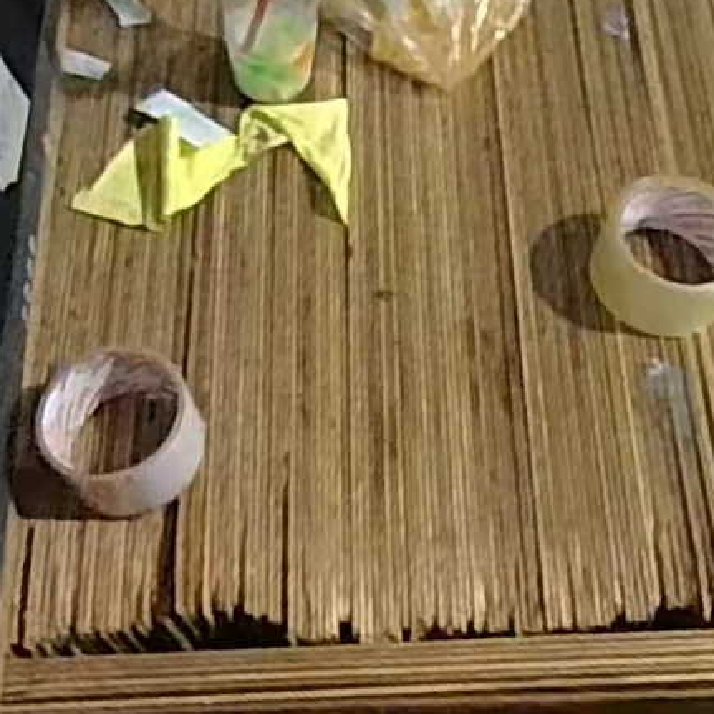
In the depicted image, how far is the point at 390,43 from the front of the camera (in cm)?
79.9

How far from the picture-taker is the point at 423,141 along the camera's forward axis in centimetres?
77.6

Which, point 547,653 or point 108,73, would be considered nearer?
point 547,653

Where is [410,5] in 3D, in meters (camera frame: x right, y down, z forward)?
(0.037, -0.247, 0.769)

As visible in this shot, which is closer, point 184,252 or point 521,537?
point 521,537

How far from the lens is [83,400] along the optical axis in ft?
2.105

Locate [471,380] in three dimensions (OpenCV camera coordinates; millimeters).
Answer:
(71, 14, 684)

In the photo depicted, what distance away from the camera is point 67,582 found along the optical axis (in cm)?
62.0

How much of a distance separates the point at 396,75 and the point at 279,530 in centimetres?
35.9

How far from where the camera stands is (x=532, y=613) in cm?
62.2

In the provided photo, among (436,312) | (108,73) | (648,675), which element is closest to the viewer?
(648,675)

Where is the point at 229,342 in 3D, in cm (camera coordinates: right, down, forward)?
(-8.0, -0.9, 69.4)

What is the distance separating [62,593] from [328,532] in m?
0.152

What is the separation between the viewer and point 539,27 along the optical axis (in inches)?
32.70

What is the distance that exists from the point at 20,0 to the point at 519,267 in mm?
366

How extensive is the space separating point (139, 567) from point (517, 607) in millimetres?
214

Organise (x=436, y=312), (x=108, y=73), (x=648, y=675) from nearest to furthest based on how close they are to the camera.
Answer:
(x=648, y=675)
(x=436, y=312)
(x=108, y=73)

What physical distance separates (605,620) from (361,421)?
181mm

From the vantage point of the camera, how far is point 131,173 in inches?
29.70

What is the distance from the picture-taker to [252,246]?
73.0 cm

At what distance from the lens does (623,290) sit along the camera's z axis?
2.337ft

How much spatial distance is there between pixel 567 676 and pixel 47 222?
0.432m

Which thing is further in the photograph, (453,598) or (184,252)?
(184,252)
